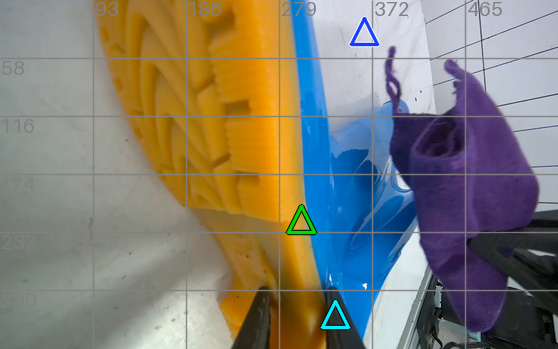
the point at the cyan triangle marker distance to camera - 0.074 m
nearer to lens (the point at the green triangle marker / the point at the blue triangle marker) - the point at the green triangle marker
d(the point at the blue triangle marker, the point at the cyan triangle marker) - 0.288 m
